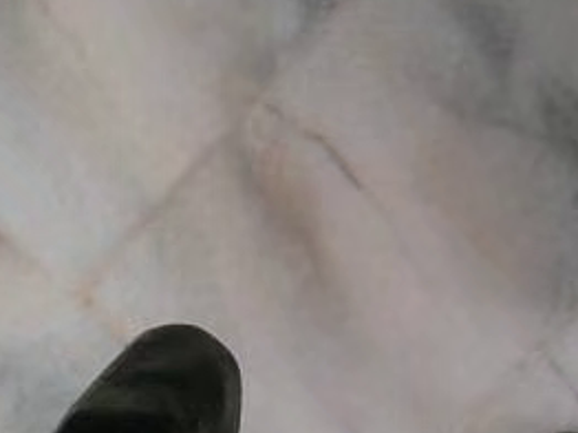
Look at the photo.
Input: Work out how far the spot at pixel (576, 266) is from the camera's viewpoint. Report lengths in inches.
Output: 24.4 inches.
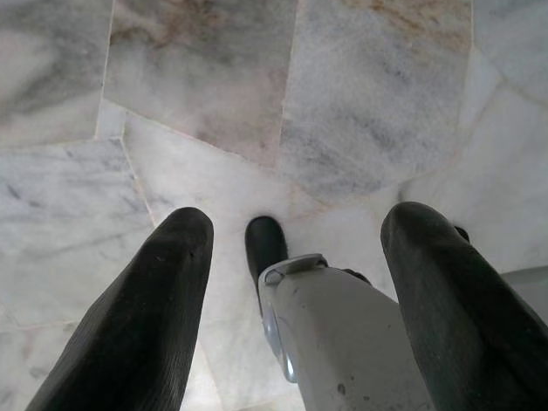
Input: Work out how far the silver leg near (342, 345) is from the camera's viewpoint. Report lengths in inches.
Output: 6.4 inches.
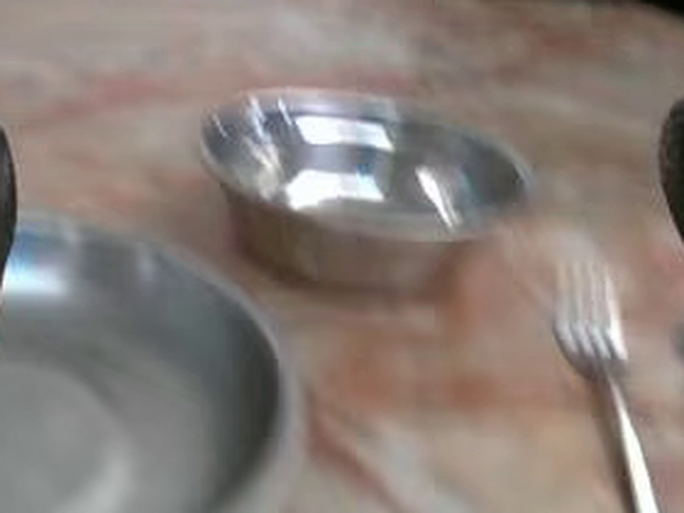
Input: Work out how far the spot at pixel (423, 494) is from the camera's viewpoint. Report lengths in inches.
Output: 11.4 inches.
